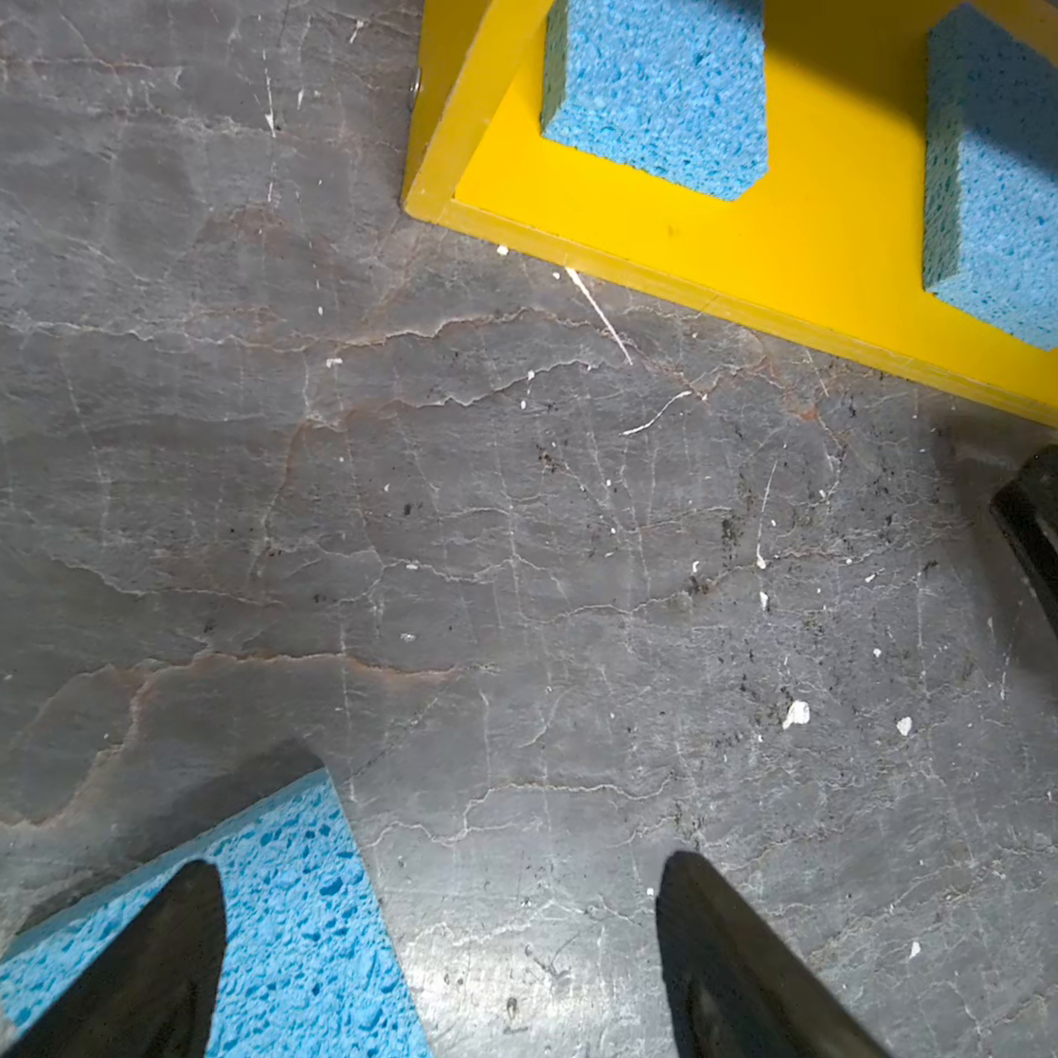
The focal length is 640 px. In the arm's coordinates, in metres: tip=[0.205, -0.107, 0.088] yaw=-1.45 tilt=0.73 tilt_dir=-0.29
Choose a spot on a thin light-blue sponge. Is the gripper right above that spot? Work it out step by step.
Thin light-blue sponge: at (315, 1051)
Going straight down, the gripper lands at: (353, 812)
Offset right in the picture ≈ -0.007 m
Offset up in the picture ≈ -0.051 m
Picture right, in the arm's axes = (cos(yaw), sin(yaw)) = (cos(-1.45), sin(-1.45)) = (0.121, -0.993)
Picture up, in the arm's axes = (-sin(yaw), cos(yaw)) = (0.993, 0.121)
Move = offset right * picture right + offset up * picture up = -0.007 * (0.121, -0.993) + (-0.051) * (0.993, 0.121) = (-0.051, 0.001) m
Target = tip + move = (0.205, -0.107) + (-0.051, 0.001) = (0.154, -0.106) m
Length of the move = sqrt((-0.051)^2 + 0.001^2) = 0.051 m
Lined up (within 0.02 m)? 0.051 >= 0.02, so no
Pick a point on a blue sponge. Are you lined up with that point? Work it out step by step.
Blue sponge: at (1004, 195)
Going straight down, the gripper lands at: (353, 812)
Offset right in the picture ≈ 0.253 m
Offset up in the picture ≈ 0.207 m
Picture right, in the arm's axes = (cos(yaw), sin(yaw)) = (cos(-1.45), sin(-1.45)) = (0.121, -0.993)
Picture up, in the arm's axes = (-sin(yaw), cos(yaw)) = (0.993, 0.121)
Move = offset right * picture right + offset up * picture up = 0.253 * (0.121, -0.993) + 0.207 * (0.993, 0.121) = (0.236, -0.226) m
Target = tip + move = (0.205, -0.107) + (0.236, -0.226) = (0.441, -0.333) m
Length of the move = sqrt(0.236^2 + (-0.226)^2) = 0.327 m
Lined up (within 0.02 m)? 0.327 >= 0.02, so no
